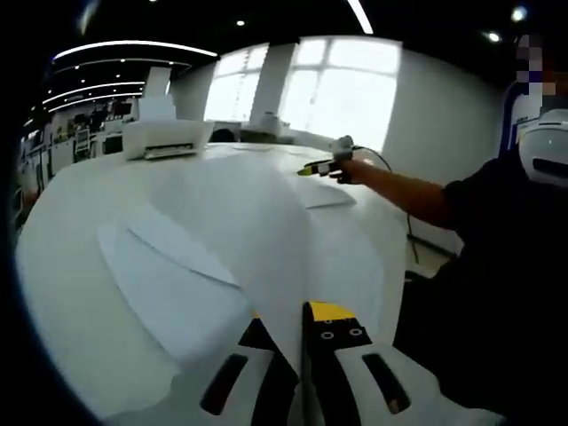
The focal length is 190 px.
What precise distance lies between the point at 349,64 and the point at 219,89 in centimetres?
303.3

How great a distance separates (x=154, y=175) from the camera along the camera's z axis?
0.39m

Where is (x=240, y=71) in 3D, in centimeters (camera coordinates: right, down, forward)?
(-125.4, -299.8, 297.4)

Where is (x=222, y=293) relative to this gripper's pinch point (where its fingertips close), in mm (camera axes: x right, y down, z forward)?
(-71, 26, 31)

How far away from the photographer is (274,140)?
7.877ft

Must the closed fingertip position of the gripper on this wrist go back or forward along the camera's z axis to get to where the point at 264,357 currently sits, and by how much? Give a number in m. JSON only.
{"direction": "back", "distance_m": 0.069}

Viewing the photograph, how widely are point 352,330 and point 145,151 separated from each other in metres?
0.87

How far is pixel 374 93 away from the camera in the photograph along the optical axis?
198.8cm

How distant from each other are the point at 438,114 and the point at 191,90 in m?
5.93

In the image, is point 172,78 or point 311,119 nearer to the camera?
point 311,119

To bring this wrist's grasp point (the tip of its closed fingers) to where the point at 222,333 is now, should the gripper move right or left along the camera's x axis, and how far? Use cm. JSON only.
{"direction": "left", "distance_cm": 6.0}

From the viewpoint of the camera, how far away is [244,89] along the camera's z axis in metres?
3.04

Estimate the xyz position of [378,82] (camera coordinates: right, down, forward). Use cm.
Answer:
(105.8, -175.8, 191.4)

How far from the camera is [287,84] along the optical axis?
2.57 metres

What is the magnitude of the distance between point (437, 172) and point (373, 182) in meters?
2.06

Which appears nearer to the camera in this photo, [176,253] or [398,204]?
[176,253]

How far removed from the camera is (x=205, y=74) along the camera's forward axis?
3.50 meters

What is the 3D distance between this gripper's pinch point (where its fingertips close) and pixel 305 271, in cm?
8.8

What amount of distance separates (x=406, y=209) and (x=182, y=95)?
6.59 meters

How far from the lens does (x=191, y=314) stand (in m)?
0.12

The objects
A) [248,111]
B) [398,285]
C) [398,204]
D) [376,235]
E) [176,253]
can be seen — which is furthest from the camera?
[248,111]

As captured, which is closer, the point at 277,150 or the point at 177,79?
the point at 277,150

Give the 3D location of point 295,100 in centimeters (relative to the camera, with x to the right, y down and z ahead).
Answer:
(-6.7, -179.6, 261.0)

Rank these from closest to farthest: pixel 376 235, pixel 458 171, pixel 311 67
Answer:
pixel 376 235, pixel 458 171, pixel 311 67

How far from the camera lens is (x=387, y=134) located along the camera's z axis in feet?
6.78

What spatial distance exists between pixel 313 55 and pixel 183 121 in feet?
9.07

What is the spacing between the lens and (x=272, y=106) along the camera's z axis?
2.80 metres
